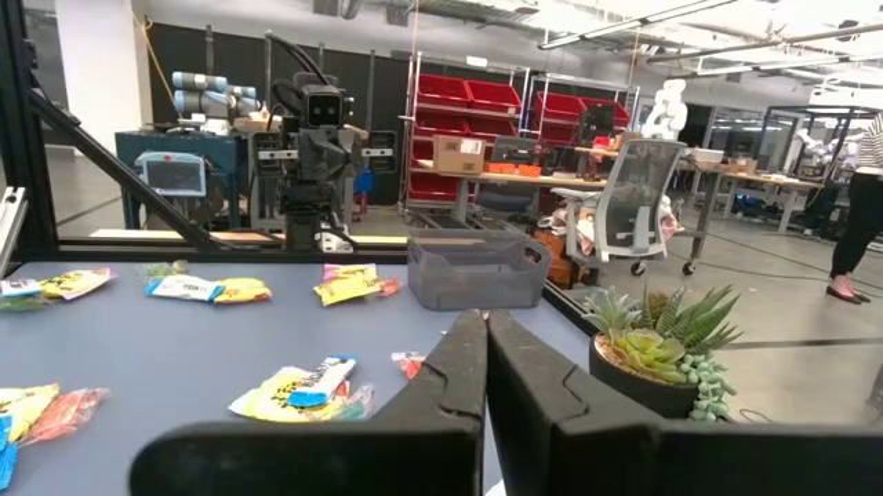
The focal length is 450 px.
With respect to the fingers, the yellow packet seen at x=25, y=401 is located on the left.
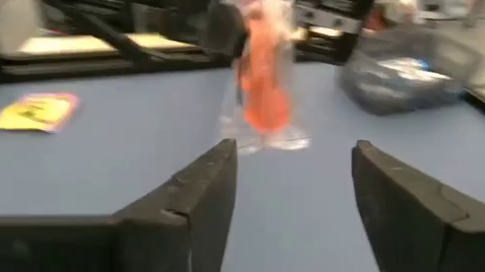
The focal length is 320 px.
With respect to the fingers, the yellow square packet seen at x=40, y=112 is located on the left.
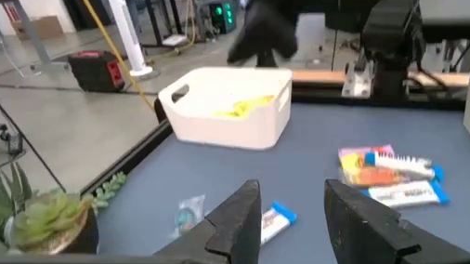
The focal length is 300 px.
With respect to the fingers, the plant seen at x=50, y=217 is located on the left.
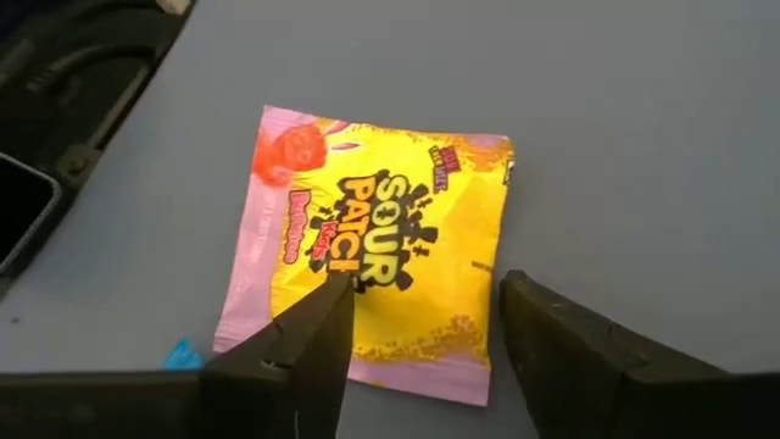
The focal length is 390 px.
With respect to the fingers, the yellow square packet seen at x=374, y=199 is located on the left.
